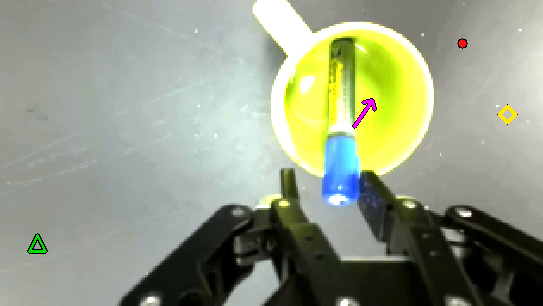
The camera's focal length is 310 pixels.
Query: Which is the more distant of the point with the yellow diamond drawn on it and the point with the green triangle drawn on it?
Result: The point with the green triangle drawn on it
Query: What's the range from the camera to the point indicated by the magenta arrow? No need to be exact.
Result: 9in
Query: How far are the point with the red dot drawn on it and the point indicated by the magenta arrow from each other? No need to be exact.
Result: 3in
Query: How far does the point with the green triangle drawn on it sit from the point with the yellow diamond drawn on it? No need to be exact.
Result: 19in
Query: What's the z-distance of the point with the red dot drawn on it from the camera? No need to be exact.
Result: 10in
